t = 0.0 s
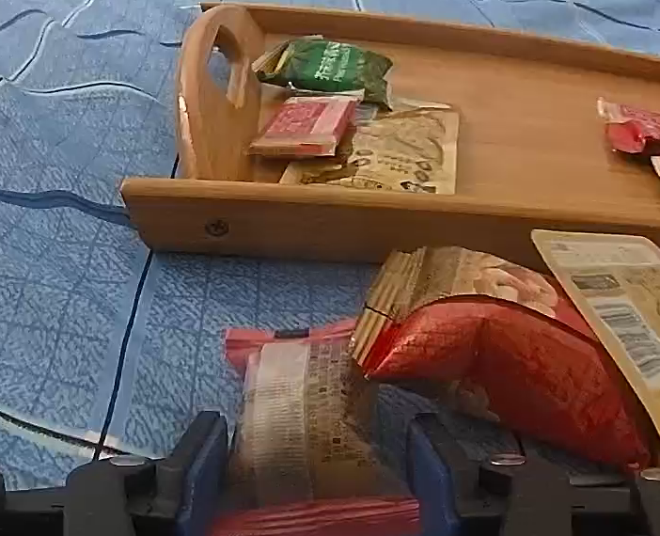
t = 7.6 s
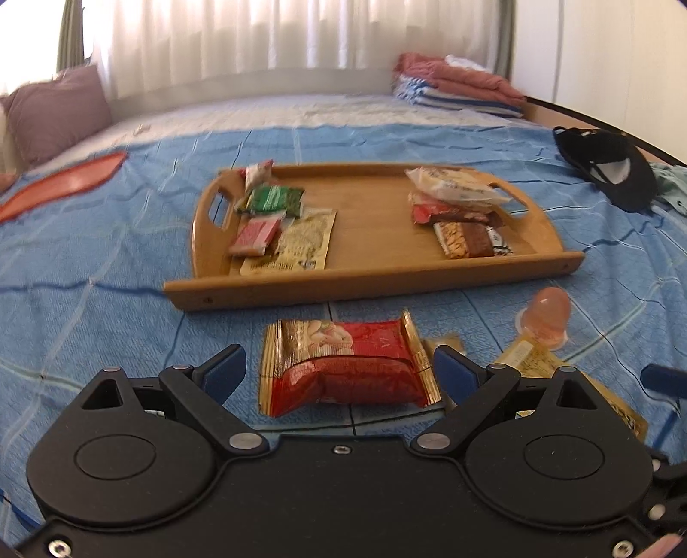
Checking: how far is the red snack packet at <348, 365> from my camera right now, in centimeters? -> 14.6 cm.
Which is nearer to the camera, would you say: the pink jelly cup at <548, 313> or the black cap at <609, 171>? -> The pink jelly cup.
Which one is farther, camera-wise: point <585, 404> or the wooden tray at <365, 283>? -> The wooden tray at <365, 283>.
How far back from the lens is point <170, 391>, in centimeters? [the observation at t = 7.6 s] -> 7.6 cm.
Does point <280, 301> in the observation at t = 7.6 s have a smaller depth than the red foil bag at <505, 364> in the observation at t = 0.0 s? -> No.
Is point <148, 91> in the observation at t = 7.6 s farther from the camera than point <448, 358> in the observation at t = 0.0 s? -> Yes.
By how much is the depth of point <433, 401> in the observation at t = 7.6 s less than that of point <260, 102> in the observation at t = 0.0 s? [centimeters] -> 18.3 cm.
